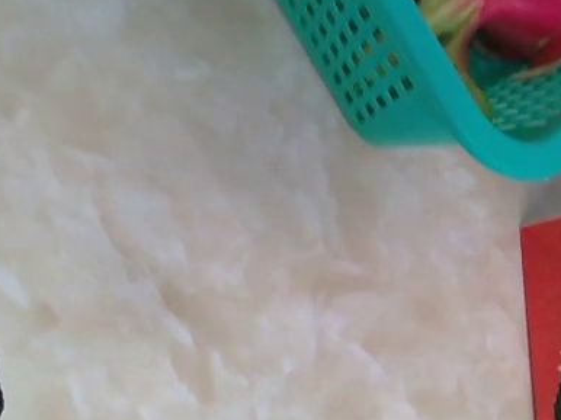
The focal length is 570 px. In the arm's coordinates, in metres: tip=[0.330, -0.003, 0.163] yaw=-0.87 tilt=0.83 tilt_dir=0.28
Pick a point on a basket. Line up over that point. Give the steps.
Basket: at (400, 38)
Where the gripper would land: (123, 356)
Gap right in the image ≈ 0.064 m
Gap up in the image ≈ 0.102 m
Image right, in the arm's axes = (cos(yaw), sin(yaw)) = (cos(-0.87), sin(-0.87)) = (0.645, -0.764)
Image up, in the arm's axes = (-sin(yaw), cos(yaw)) = (0.764, 0.645)
Move = gap right * image right + gap up * image up = 0.064 * (0.645, -0.764) + 0.102 * (0.764, 0.645) = (0.119, 0.017) m
Target = tip + move = (0.330, -0.003) + (0.119, 0.017) = (0.449, 0.014) m
Length of the move = sqrt(0.119^2 + 0.017^2) = 0.120 m
Lined up before moving (within 0.02 m)? 0.120 >= 0.02, so no
